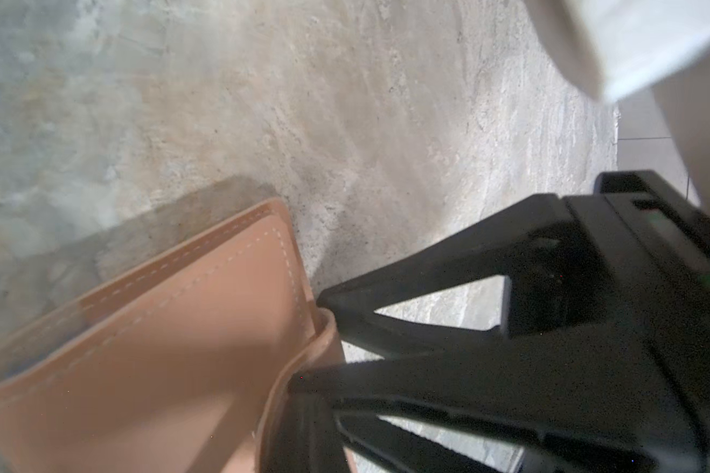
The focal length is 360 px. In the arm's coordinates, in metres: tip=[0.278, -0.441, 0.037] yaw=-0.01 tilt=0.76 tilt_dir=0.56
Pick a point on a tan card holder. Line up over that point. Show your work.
Tan card holder: at (140, 366)
Spot straight below the gripper: (266, 381)
Error right in the image ≈ -0.034 m
Error up in the image ≈ 0.016 m
Image right, in the arm's axes = (cos(yaw), sin(yaw)) = (cos(-0.01), sin(-0.01)) = (1.000, -0.010)
Image up, in the arm's axes = (-sin(yaw), cos(yaw)) = (0.010, 1.000)
Move = error right × image right + error up × image up = -0.034 × (1.000, -0.010) + 0.016 × (0.010, 1.000) = (-0.034, 0.016) m
Target = tip + move = (0.278, -0.441) + (-0.034, 0.016) = (0.244, -0.425) m
Length of the move = √((-0.034)² + 0.016²) = 0.038 m
Lined up already (within 0.02 m)? 0.038 ≥ 0.02, so no
